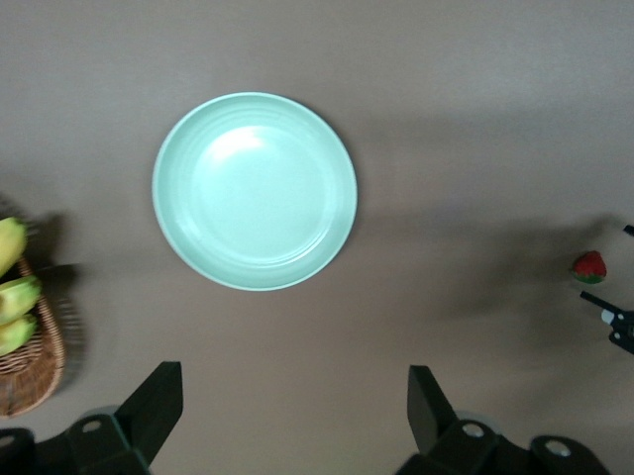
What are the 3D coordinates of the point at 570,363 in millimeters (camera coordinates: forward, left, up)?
(477, -313, -153)

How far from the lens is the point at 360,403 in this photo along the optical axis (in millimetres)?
488

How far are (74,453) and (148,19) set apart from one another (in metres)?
0.373

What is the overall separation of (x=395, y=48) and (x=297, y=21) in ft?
0.311

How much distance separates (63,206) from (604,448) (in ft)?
2.432

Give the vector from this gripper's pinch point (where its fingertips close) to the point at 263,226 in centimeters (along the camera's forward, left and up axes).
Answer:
(24.0, 5.0, 7.9)

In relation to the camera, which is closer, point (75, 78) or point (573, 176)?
point (75, 78)

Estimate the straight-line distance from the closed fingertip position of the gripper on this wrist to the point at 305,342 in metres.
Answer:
0.300

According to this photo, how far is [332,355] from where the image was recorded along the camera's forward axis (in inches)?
18.30

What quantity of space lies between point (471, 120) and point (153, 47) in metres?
0.314

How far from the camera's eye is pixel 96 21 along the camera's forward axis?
1.138ft

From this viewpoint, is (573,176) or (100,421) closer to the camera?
(100,421)

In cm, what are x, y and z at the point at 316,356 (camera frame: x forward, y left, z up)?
(46.4, 0.4, -13.9)

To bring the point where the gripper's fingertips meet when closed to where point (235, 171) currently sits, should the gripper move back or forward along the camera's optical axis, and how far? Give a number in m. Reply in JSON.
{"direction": "forward", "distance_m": 0.221}

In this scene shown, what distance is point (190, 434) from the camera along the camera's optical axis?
49.9 cm

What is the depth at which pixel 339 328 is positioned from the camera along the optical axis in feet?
1.485

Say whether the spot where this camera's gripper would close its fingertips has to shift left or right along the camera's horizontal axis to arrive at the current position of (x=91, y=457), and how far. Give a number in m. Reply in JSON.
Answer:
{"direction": "left", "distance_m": 0.043}

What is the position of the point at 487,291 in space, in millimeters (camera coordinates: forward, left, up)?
(443, -194, -58)

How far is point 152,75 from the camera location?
36.2 centimetres

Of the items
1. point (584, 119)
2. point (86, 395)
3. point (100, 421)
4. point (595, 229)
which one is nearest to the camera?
point (100, 421)

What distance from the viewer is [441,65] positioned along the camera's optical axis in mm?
366

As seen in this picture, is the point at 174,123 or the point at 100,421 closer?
the point at 100,421

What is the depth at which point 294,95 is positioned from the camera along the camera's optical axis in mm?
371

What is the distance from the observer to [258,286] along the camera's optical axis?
0.410m

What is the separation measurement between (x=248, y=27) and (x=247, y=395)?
41.2cm

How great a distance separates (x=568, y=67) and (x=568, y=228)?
0.166 meters

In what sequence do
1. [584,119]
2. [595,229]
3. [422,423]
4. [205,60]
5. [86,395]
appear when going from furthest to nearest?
[86,395], [595,229], [584,119], [205,60], [422,423]
